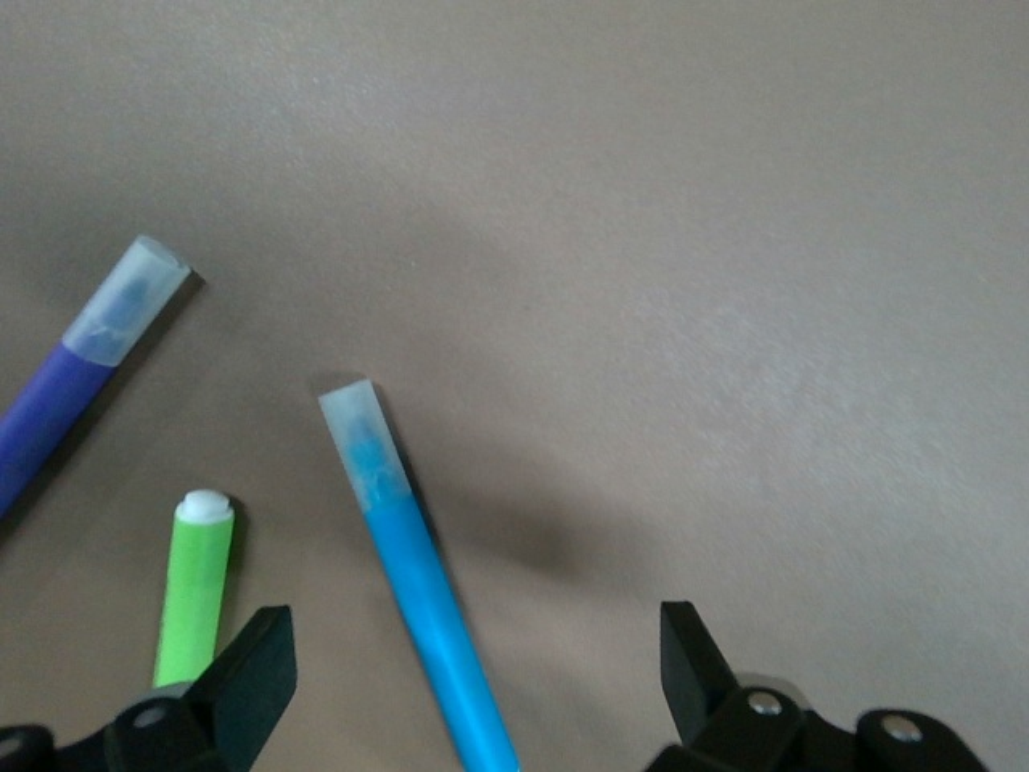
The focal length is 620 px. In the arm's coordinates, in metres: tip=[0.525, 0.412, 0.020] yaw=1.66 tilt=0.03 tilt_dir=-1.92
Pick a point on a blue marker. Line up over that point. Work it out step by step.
Blue marker: at (415, 573)
Going straight down, the gripper lands at: (483, 583)
Error right in the picture ≈ -0.018 m
Error up in the picture ≈ 0.007 m
Picture right, in the arm's axes = (cos(yaw), sin(yaw)) = (cos(1.66), sin(1.66)) = (-0.089, 0.996)
Picture up, in the arm's axes = (-sin(yaw), cos(yaw)) = (-0.996, -0.089)
Move = error right * picture right + error up * picture up = -0.018 * (-0.089, 0.996) + 0.007 * (-0.996, -0.089) = (-0.005, -0.019) m
Target = tip + move = (0.525, 0.412) + (-0.005, -0.019) = (0.520, 0.393) m
Length of the move = sqrt((-0.005)^2 + (-0.019)^2) = 0.01965 m
Lined up already (within 0.02 m)? 0.01965 < 0.02, so yes
